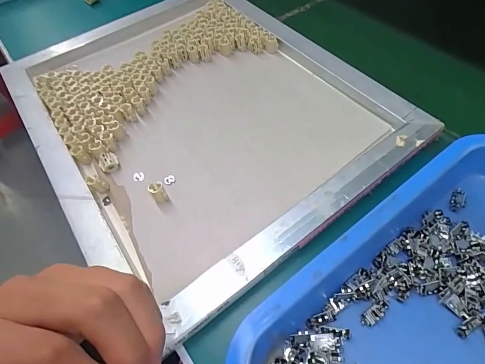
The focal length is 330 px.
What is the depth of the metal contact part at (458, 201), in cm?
32.4
